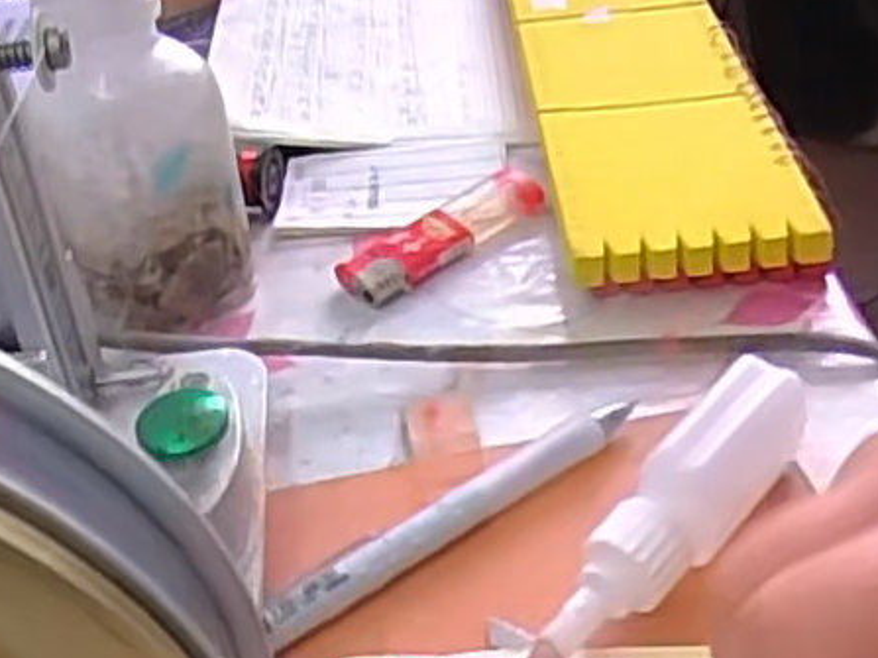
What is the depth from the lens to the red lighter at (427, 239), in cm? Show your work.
Edges: (344, 290), (537, 178)
Physical size parallel to the image plane ≈ 8.1 cm
Apparent size = √((537 − 344)² + (290 − 178)²) = 223 px
Focal length ≈ 1250 px
Depth = focal length × physical size ÷ apparent size = 1250 × 8.1 ÷ 223 = 45.4 cm
